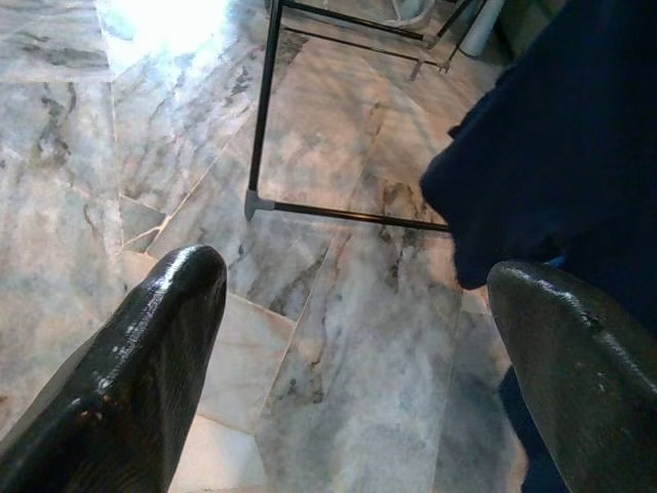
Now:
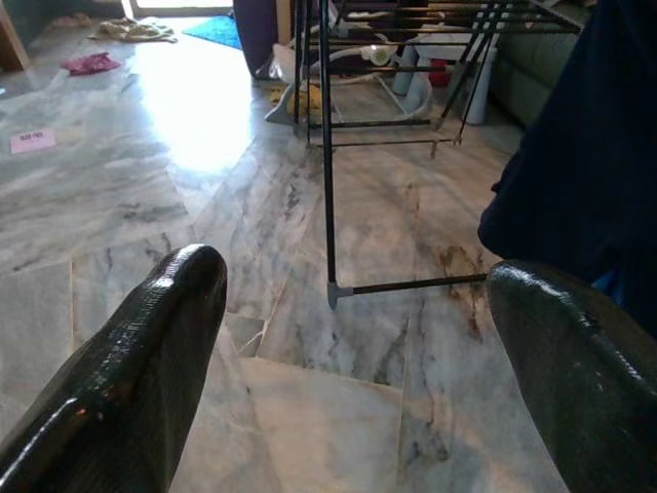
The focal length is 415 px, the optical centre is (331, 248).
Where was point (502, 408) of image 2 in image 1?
[394, 363]
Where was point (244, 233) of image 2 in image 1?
[172, 109]
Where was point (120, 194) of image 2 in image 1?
[25, 18]
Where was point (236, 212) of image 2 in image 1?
[169, 81]
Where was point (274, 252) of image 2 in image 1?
[201, 140]
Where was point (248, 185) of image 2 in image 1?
[193, 53]
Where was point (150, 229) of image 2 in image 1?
[54, 73]
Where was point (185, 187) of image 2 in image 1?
[113, 34]
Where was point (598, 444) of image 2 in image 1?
on the gripper
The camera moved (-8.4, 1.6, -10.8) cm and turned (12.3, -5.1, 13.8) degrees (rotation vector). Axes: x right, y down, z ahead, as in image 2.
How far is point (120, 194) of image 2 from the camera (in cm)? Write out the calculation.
In image 1: (25, 18)
Lens distortion: small
Corrected for the turn = (25, 18) rotated by (-12.3, 5.1, -13.8) degrees = (67, 196)
Parallax in x = 67 − 120 = -53 px
Pixels from centre = 67 − 331 = -264 px
Depth = (focal length × move right − pixels from centre × move ahead) ÷ parallax = (415 × (-8.4) − (-264) × (-10.8)) ÷ (-53) = (-3486 − 2851.2) ÷ (-53) = -6337.2 ÷ (-53) = 119.6 cm
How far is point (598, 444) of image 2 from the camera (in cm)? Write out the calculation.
In image 1: it moves with the camera, so can't triangulate
Estimated depth ≈ 6.4 cm
